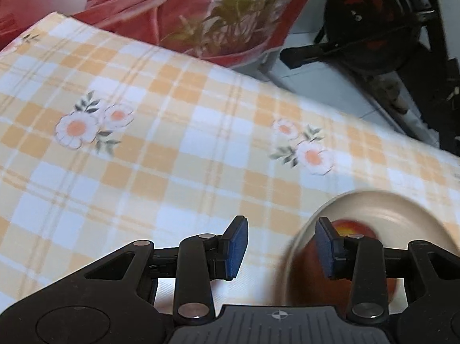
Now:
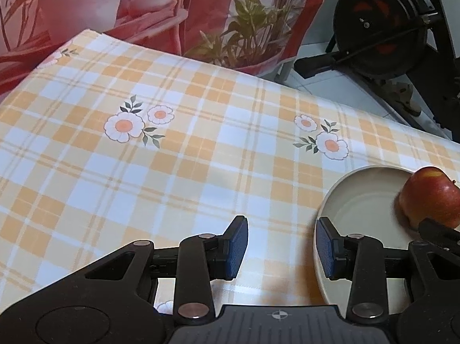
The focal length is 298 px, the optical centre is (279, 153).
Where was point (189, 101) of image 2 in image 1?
[152, 99]
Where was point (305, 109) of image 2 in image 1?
[285, 112]
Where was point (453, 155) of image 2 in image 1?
[446, 168]
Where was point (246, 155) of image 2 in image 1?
[212, 168]
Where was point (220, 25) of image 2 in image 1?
[202, 10]
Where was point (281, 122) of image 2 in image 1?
[256, 127]
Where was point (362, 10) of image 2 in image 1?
[355, 3]
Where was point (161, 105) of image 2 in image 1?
[120, 103]
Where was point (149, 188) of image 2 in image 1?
[98, 207]
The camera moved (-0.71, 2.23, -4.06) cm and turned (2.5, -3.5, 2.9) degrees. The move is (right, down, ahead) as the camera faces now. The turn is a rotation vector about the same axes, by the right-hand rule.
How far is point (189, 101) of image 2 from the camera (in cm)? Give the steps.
Same point in image 1: (152, 99)
Lens distortion: too large to triangulate
Depth ≈ 29.8 cm
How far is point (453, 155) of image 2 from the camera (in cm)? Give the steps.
Same point in image 1: (446, 168)
Lens distortion: too large to triangulate
Depth ≈ 39.2 cm
